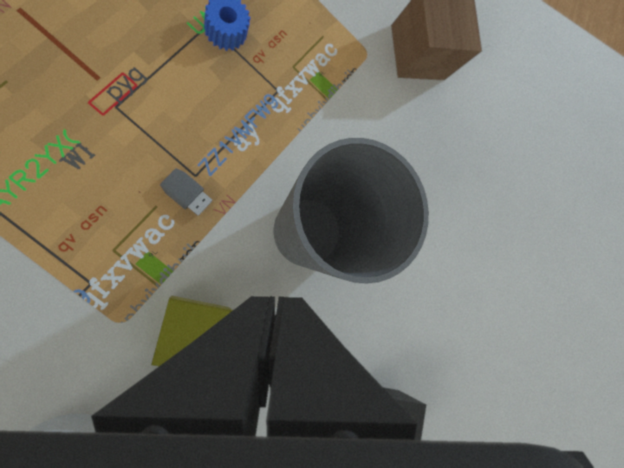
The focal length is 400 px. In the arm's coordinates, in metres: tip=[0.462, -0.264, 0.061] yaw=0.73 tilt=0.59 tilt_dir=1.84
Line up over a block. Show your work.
Block: pixel (185, 325)
Where the gripper would land: (229, 297)
Gap right in the image: about -0.028 m
Gap up in the image: about -0.014 m
Image right, in the arm's axes = (cos(yaw), sin(yaw)) = (cos(0.73), sin(0.73)) = (0.745, 0.667)
Image up, in the arm's axes = (-sin(yaw), cos(yaw)) = (-0.667, 0.745)
Move = gap right * image right + gap up * image up = -0.028 * (0.745, 0.667) + (-0.014) * (-0.667, 0.745) = (-0.012, -0.029) m
Target = tip + move = (0.462, -0.264) + (-0.012, -0.029) = (0.450, -0.293) m
Distance to move = sqrt((-0.012)^2 + (-0.029)^2) = 0.031 m
Lined up before moving (within 0.02 m)? 0.031 >= 0.02, so no
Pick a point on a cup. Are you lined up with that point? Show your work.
Cup: pixel (354, 212)
Where the gripper would land: (229, 297)
Gap right in the image: about 0.077 m
Gap up in the image: about 0.060 m
Image right, in the arm's axes = (cos(yaw), sin(yaw)) = (cos(0.73), sin(0.73)) = (0.745, 0.667)
Image up, in the arm's axes = (-sin(yaw), cos(yaw)) = (-0.667, 0.745)
Move = gap right * image right + gap up * image up = 0.077 * (0.745, 0.667) + 0.060 * (-0.667, 0.745) = (0.017, 0.096) m
Target = tip + move = (0.462, -0.264) + (0.017, 0.096) = (0.479, -0.168) m
Distance to move = sqrt(0.017^2 + 0.096^2) = 0.097 m
Lined up (within 0.02 m)? 0.097 >= 0.02, so no
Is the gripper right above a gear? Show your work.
Gear: pixel (224, 30)
Where the gripper would land: (229, 297)
Gap right in the image: about -0.014 m
Gap up in the image: about 0.179 m
Image right, in the arm's axes = (cos(yaw), sin(yaw)) = (cos(0.73), sin(0.73)) = (0.745, 0.667)
Image up, in the arm's axes = (-sin(yaw), cos(yaw)) = (-0.667, 0.745)
Move = gap right * image right + gap up * image up = -0.014 * (0.745, 0.667) + 0.179 * (-0.667, 0.745) = (-0.130, 0.124) m
Target = tip + move = (0.462, -0.264) + (-0.130, 0.124) = (0.332, -0.140) m
Distance to move = sqrt((-0.130)^2 + 0.124^2) = 0.180 m
Lined up (within 0.02 m)? 0.180 >= 0.02, so no
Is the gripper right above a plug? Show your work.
Plug: pixel (185, 191)
Where the gripper would land: (229, 297)
Gap right in the image: about -0.033 m
Gap up in the image: about 0.068 m
Image right, in the arm's axes = (cos(yaw), sin(yaw)) = (cos(0.73), sin(0.73)) = (0.745, 0.667)
Image up, in the arm's axes = (-sin(yaw), cos(yaw)) = (-0.667, 0.745)
Move = gap right * image right + gap up * image up = -0.033 * (0.745, 0.667) + 0.068 * (-0.667, 0.745) = (-0.070, 0.029) m
Target = tip + move = (0.462, -0.264) + (-0.070, 0.029) = (0.392, -0.235) m
Distance to move = sqrt((-0.070)^2 + 0.029^2) = 0.076 m
Lined up (within 0.02 m)? 0.076 >= 0.02, so no
